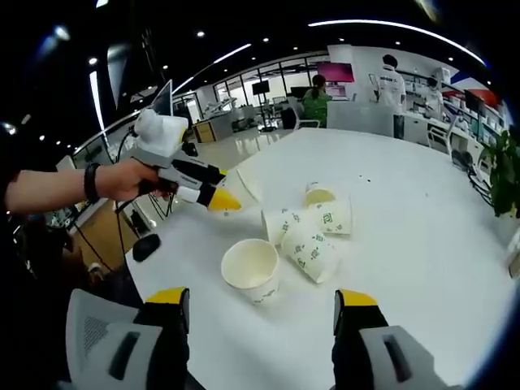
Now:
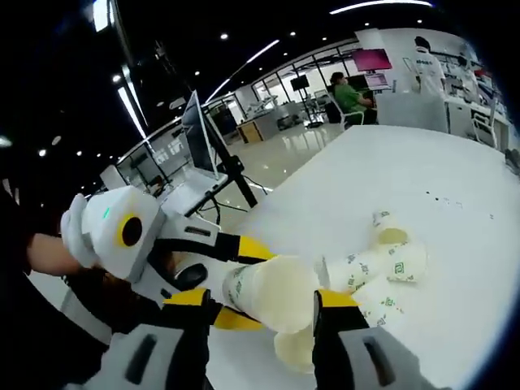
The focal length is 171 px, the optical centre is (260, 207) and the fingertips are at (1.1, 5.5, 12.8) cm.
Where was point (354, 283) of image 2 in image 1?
[288, 228]
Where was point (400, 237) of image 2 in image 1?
[327, 197]
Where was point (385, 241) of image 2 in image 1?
[314, 201]
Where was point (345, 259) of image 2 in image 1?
[279, 210]
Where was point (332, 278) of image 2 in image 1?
[269, 223]
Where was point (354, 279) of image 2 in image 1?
[288, 224]
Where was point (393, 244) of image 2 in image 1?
[321, 202]
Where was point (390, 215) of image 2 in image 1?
[318, 184]
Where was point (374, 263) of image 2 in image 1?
[305, 214]
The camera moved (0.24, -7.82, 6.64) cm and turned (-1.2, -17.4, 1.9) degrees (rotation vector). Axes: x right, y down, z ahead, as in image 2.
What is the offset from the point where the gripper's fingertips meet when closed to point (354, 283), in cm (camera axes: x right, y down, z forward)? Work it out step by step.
In image 1: (288, 228)
Lens distortion: too large to triangulate
Estimated depth ≈ 19.5 cm
Right of the camera ≈ 13.1 cm
Down from the camera ≈ 10.7 cm
From the fingertips = (right, down, depth) − fingertips = (13.1, 10.7, 19.5) − (1.1, 5.5, 12.8) = (12.0, 5.2, 6.7) cm
Between the fingers? no
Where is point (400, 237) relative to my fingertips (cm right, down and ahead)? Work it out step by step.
In image 1: (327, 197)
Lens distortion: too large to triangulate
Estimated depth ≈ 19.6 cm
Right of the camera ≈ 21.8 cm
Down from the camera ≈ 4.7 cm
From the fingertips = (right, down, depth) − fingertips = (21.8, 4.7, 19.6) − (1.1, 5.5, 12.8) = (20.7, -0.8, 6.8) cm
Between the fingers? no
